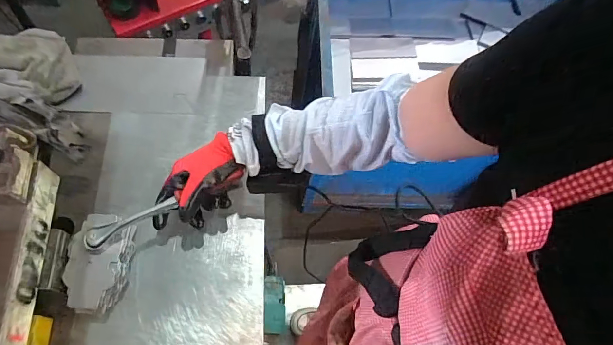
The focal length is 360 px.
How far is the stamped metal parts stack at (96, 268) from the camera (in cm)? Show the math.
Endpoints: (111, 214), (86, 313)
Physical span ≈ 13.5 cm
Span in pixels = √((111 − 86)² + (313 − 214)²) = 102 px
Depth = focal length × physical span / span in pixels = 360 × 13.5 / 102 = 47.6 cm
